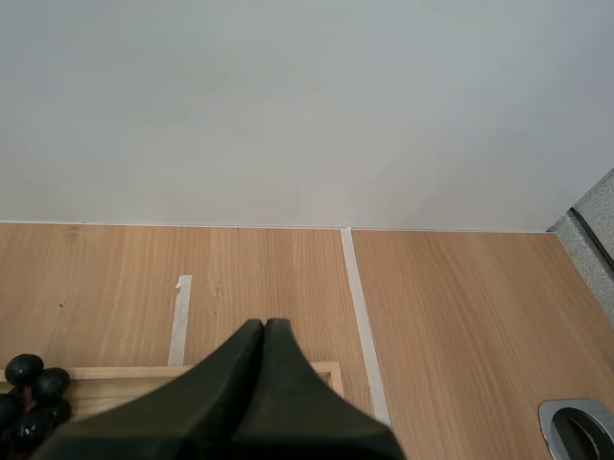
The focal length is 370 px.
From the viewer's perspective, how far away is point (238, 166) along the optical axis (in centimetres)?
33.0

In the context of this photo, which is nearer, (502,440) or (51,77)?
(51,77)

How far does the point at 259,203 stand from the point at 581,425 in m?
0.349

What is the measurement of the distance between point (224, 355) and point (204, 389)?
1.8 centimetres

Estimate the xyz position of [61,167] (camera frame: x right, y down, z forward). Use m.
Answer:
(-0.209, -0.056, 0.311)

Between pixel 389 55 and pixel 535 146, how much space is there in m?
0.181

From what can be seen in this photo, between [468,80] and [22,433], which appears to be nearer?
[22,433]

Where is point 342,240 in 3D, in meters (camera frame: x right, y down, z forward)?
(0.035, 0.007, 0.404)

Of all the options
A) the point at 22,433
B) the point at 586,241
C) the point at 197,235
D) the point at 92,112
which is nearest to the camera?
the point at 22,433

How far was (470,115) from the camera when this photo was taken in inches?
12.14

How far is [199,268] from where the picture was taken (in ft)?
1.172

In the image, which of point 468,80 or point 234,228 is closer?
point 468,80

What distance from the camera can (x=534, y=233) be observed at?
0.454 m

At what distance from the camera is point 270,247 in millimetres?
384

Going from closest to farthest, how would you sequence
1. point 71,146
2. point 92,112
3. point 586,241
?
point 92,112 < point 71,146 < point 586,241

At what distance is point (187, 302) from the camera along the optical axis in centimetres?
33.5

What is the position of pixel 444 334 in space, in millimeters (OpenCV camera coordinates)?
(128, 96, 351)

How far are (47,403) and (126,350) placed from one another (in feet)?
0.214

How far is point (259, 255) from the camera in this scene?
377 millimetres

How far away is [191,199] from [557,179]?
0.374 m

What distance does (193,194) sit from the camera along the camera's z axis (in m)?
0.352

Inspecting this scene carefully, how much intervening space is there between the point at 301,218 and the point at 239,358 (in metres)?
0.313

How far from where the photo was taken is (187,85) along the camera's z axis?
0.869ft
